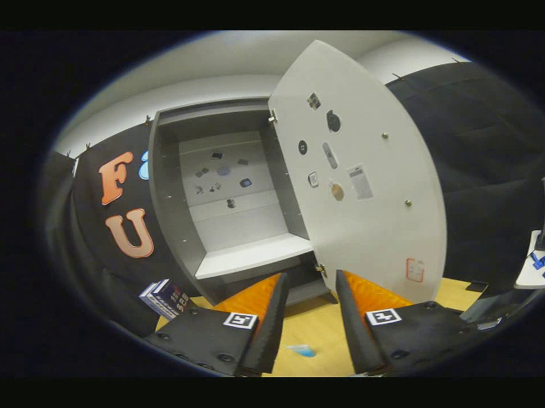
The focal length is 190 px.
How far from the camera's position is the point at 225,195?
0.768 meters

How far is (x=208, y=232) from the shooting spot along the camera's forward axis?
0.733m

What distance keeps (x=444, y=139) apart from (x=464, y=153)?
0.512 ft

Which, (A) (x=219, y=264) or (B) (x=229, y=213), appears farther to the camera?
(B) (x=229, y=213)

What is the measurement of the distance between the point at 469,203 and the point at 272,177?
1050 mm

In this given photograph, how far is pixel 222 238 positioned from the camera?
75.0 cm

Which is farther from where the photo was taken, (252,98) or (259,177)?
(259,177)

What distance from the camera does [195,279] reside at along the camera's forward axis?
1.437 ft

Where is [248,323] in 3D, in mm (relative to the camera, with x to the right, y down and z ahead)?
(-14, 62, 69)

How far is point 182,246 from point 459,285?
0.928 metres

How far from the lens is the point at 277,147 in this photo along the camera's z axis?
0.632 meters

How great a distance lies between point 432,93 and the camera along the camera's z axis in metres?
0.569

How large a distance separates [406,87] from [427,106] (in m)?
0.226

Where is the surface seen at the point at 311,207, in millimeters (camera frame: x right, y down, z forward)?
(95, 9, 449)

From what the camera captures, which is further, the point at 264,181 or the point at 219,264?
the point at 264,181

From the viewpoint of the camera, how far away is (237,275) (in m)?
0.764

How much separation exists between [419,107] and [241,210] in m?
1.210

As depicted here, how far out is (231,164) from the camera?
78.9cm

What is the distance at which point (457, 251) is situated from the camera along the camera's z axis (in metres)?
0.642

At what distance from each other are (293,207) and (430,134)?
0.946 meters

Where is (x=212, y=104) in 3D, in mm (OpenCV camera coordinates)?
(-220, -374, 514)
